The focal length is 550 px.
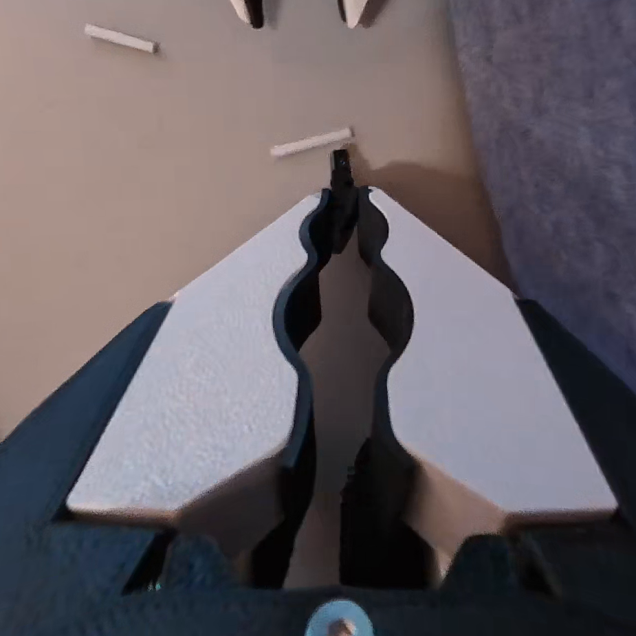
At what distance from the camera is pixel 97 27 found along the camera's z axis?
0.165 m

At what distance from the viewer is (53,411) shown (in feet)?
0.260

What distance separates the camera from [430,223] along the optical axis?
0.154 metres

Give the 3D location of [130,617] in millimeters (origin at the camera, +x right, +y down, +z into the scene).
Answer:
(-17, 26, 55)

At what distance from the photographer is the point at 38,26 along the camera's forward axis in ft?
0.561

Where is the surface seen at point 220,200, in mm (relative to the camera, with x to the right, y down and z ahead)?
(-28, -37, 162)

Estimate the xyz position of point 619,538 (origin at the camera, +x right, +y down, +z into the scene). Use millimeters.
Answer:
(33, 23, 63)

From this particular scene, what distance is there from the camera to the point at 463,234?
0.499ft

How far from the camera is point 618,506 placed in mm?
65

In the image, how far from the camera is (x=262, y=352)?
8.6cm

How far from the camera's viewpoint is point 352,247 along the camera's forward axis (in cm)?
15.7

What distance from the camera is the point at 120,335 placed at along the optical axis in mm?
90
